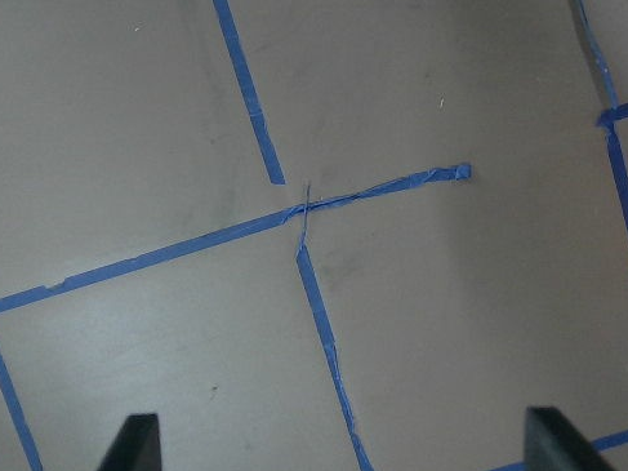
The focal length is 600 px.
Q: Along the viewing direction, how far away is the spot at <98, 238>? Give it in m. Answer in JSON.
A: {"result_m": 0.435}
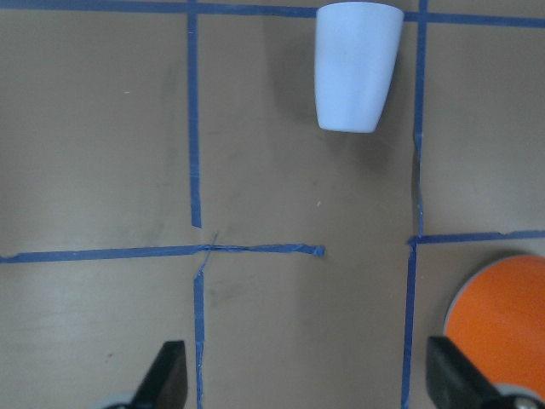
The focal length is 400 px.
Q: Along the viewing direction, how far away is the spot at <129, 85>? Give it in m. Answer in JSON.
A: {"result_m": 0.378}
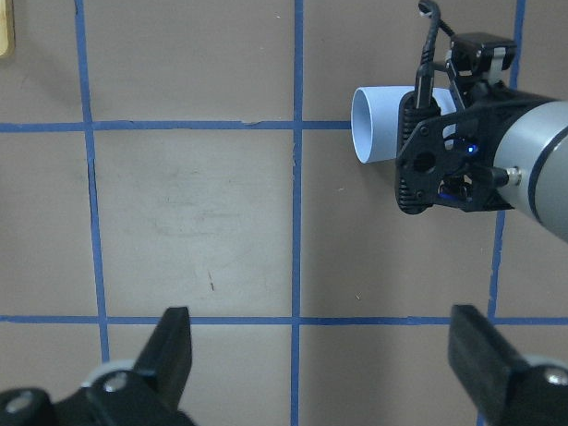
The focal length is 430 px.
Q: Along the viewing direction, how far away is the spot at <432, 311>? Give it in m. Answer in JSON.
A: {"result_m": 0.526}
